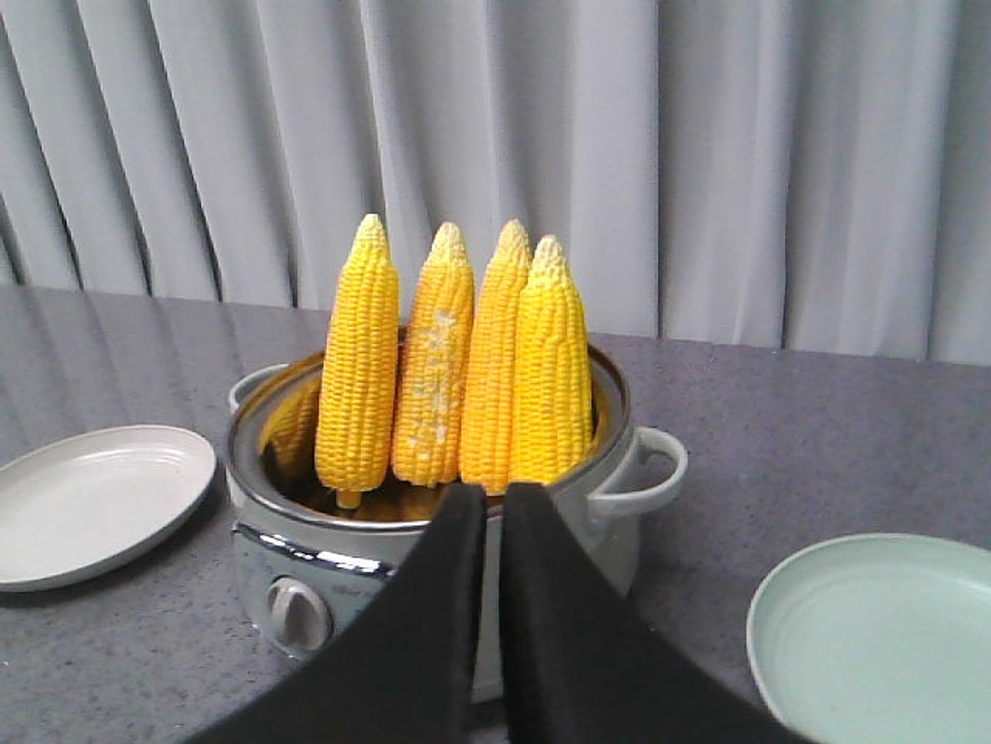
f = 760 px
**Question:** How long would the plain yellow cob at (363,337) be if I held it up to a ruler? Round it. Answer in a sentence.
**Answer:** I make the plain yellow cob at (363,337) about 19 centimetres.

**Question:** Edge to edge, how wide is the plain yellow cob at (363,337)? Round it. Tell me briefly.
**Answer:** Something like 5 centimetres.

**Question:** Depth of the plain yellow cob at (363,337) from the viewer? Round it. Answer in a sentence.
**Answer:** The camera is 49 centimetres from the plain yellow cob at (363,337).

